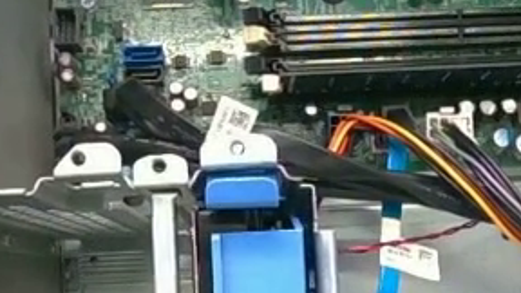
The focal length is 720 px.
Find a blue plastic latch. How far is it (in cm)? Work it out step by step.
Position in the image: (257, 264)
Edges: (214, 291), (306, 287)
Size in pixels = sqrt((306 - 214)^2 + (291 - 287)^2) = 92 px
Physical size ≈ 2.1 cm
Distance = focal length * physical size / size in pixels = 720 * 2.1 / 92 = 16.4 cm
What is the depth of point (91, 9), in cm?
30.6
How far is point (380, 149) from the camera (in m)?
0.284
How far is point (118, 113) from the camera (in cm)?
27.0
